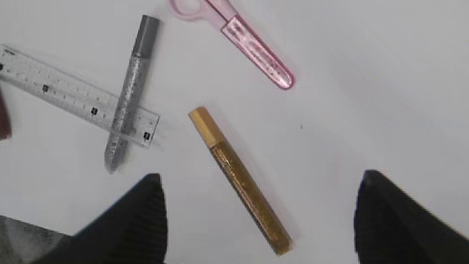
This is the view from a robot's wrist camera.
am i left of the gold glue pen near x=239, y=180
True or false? false
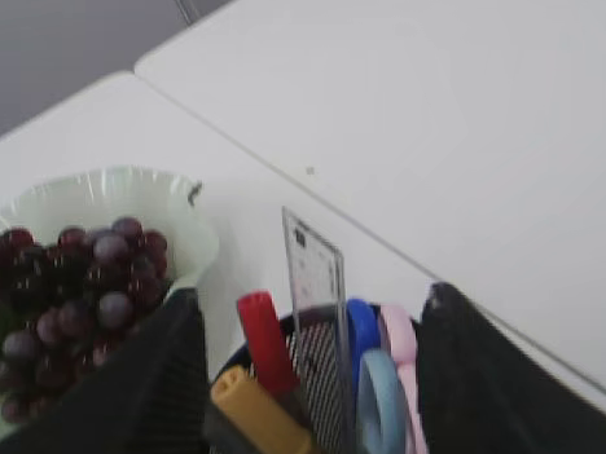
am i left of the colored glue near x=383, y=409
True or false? true
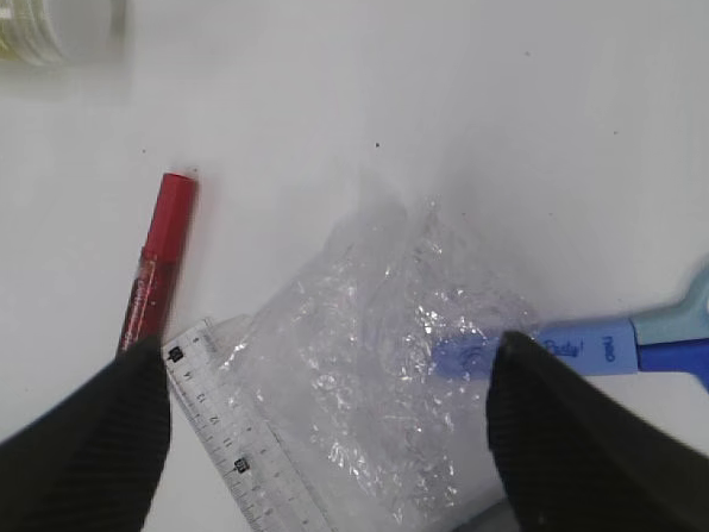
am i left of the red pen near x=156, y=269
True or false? false
